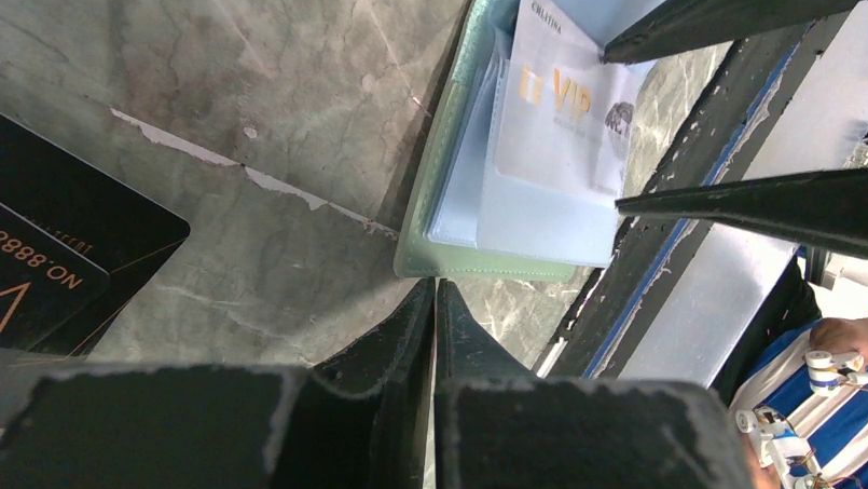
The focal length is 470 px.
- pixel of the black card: (65,254)
